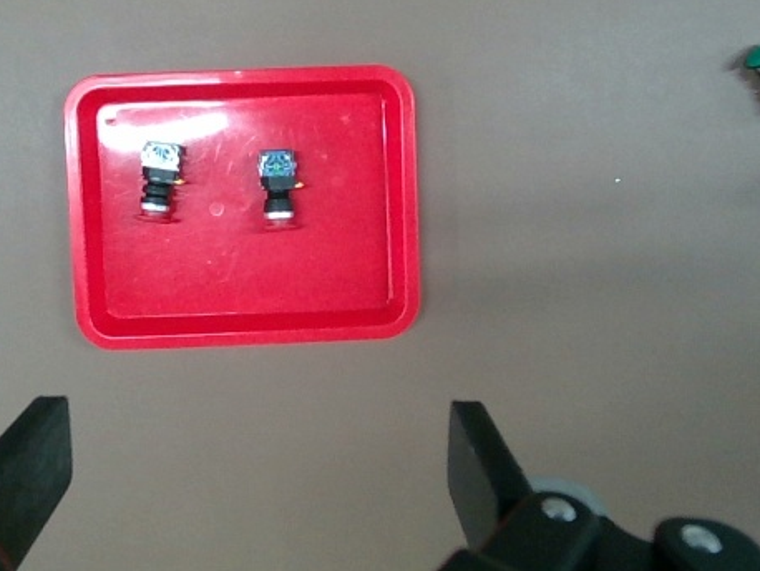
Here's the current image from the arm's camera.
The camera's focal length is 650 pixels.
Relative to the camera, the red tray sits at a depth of 65.2 centimetres.
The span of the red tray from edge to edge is 33.5 centimetres.
